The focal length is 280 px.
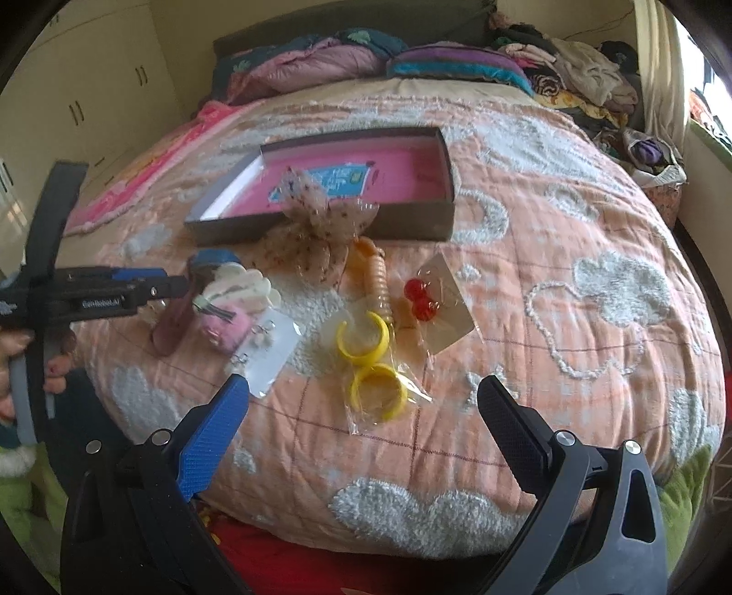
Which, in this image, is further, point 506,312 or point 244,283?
point 244,283

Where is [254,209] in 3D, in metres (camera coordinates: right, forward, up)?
(-0.140, 0.326, 0.115)

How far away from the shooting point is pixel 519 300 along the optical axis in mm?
196

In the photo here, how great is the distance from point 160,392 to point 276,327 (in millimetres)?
136

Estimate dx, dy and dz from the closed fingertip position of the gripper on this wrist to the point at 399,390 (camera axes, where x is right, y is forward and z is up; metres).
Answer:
(0.020, 0.034, -0.018)

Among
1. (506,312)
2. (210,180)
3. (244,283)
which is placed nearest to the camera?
(506,312)

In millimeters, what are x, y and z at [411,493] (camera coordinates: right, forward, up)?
(29, 141, -118)

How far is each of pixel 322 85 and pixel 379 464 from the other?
143.8cm

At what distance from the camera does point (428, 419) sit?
161 millimetres

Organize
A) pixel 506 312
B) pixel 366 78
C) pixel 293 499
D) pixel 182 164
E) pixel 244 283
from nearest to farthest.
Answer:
pixel 293 499 < pixel 506 312 < pixel 244 283 < pixel 182 164 < pixel 366 78

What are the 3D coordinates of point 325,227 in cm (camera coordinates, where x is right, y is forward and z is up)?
(-3.1, 21.9, 5.8)

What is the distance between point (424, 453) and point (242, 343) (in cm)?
15.1

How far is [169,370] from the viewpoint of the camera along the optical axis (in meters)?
0.205

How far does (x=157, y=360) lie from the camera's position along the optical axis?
213 millimetres

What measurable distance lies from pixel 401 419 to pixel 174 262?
12.38 inches

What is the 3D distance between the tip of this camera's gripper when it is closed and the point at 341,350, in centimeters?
5.9

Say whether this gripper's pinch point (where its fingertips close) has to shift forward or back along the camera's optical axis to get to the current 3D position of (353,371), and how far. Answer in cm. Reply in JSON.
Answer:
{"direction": "forward", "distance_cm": 4.9}

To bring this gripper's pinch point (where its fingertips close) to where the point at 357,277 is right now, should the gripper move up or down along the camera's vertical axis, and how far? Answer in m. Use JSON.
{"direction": "up", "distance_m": 0.055}

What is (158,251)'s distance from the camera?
12.33 inches

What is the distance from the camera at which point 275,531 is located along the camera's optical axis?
0.574 feet

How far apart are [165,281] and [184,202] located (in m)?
0.313

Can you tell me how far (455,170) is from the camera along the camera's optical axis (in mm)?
325

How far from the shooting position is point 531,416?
7.7cm

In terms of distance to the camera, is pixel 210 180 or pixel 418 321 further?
pixel 210 180

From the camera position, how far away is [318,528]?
151 mm

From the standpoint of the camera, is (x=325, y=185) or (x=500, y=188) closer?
(x=500, y=188)

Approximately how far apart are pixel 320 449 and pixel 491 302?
161 mm
